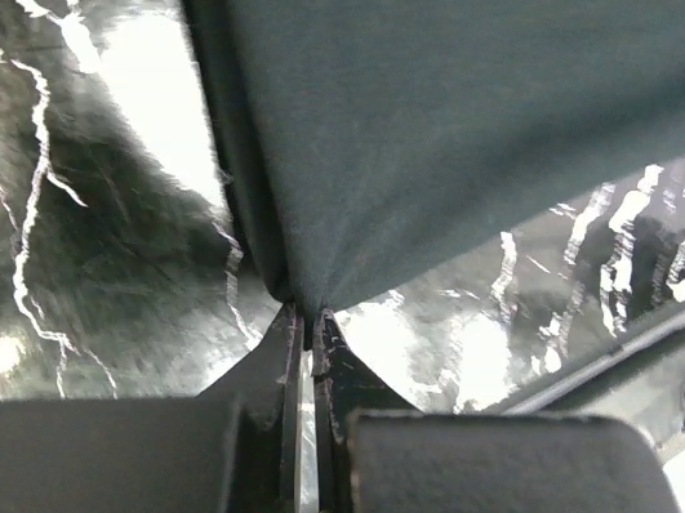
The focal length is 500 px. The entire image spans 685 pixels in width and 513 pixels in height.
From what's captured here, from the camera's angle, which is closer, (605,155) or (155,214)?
(155,214)

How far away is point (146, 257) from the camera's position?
0.135 m

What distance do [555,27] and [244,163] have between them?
0.116m

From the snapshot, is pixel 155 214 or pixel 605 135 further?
pixel 605 135

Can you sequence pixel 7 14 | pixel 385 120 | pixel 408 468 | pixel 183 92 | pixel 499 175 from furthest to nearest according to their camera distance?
pixel 499 175
pixel 385 120
pixel 183 92
pixel 7 14
pixel 408 468

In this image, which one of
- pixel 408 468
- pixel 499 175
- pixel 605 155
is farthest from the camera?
pixel 605 155

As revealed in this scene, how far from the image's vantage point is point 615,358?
12.09 inches

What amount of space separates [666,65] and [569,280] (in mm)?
97

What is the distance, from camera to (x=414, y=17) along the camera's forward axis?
14.5 cm

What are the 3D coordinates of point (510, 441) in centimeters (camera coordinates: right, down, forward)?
(1.1, 1.2, 3.3)

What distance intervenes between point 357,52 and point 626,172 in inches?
5.88

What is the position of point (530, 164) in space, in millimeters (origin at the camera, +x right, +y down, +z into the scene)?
(70, -34, 190)

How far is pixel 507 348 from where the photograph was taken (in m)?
0.235

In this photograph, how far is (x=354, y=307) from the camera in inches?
7.00

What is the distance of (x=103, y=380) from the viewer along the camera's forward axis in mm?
141

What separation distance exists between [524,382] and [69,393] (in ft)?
0.673

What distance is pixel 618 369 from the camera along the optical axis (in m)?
0.310

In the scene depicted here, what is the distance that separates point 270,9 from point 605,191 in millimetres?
172

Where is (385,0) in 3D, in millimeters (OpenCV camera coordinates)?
(12, -70, 139)

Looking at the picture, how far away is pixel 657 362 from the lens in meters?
0.322

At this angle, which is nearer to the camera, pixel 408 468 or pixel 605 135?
pixel 408 468

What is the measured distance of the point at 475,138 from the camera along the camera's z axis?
17.4cm

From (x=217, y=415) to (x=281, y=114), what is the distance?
11.3 cm
